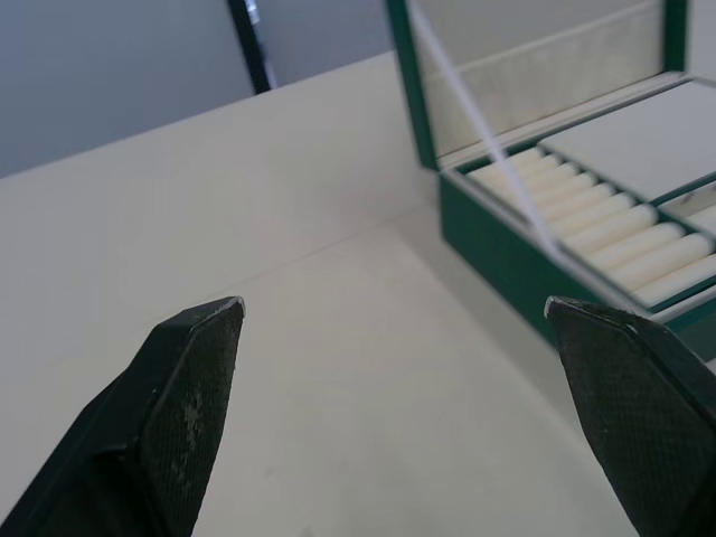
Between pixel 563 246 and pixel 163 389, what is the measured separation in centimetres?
21.1

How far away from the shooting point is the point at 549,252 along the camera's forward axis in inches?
8.75

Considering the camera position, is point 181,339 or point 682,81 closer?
point 181,339

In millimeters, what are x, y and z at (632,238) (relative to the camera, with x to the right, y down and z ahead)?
(142, -16, 224)

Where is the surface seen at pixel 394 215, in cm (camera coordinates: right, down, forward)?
(3.2, -4.5, 36.8)

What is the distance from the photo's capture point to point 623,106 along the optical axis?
12.50 inches

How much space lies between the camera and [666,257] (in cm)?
20.9

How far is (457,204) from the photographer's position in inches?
11.35

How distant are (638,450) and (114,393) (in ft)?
0.263

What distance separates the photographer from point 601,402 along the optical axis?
0.262ft

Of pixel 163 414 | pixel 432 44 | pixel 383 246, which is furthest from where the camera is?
pixel 383 246

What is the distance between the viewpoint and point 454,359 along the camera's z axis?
10.00 inches

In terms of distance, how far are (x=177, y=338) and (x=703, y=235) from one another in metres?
0.246

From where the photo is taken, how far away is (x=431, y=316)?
0.282 metres

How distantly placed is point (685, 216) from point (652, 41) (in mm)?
182

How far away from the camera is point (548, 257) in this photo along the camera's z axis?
0.727 ft

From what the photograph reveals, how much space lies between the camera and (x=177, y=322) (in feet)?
0.250

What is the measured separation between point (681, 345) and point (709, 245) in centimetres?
18.5

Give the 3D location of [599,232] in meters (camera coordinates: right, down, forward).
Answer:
(0.127, -0.019, 0.230)

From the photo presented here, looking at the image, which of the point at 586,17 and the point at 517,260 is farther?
the point at 586,17

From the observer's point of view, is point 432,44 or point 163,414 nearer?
point 163,414

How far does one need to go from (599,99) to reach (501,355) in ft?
0.744

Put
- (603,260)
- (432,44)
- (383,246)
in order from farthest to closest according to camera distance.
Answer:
(383,246) → (432,44) → (603,260)
